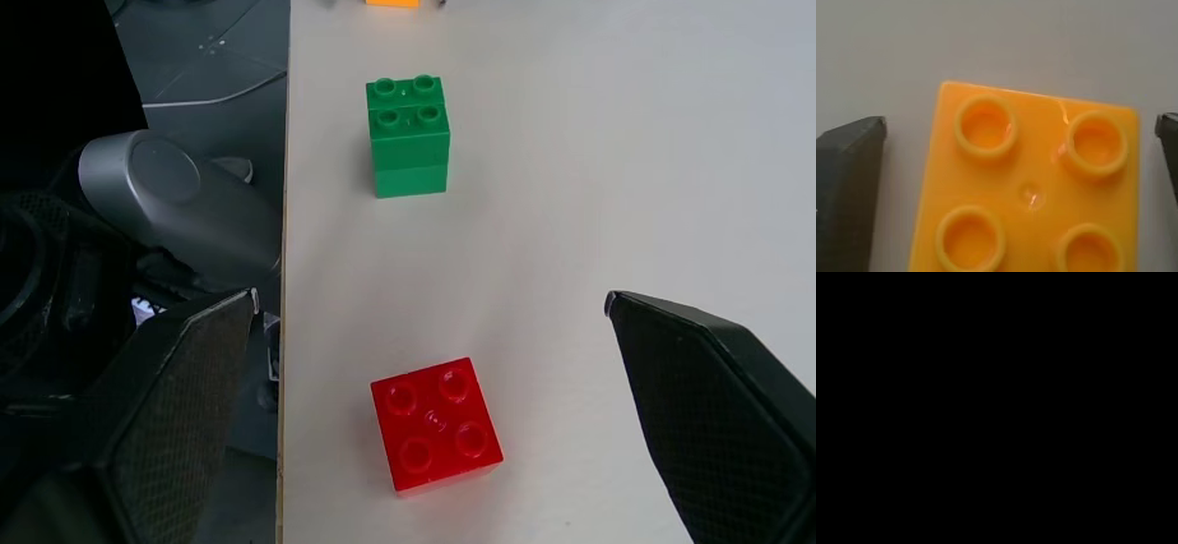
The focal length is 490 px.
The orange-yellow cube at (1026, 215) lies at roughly 7.9 cm from the camera.
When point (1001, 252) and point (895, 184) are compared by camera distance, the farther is point (895, 184).
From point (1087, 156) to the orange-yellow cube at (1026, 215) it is 1.5 cm.
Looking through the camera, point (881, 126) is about 9.9 cm away.
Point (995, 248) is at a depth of 7.6 cm.
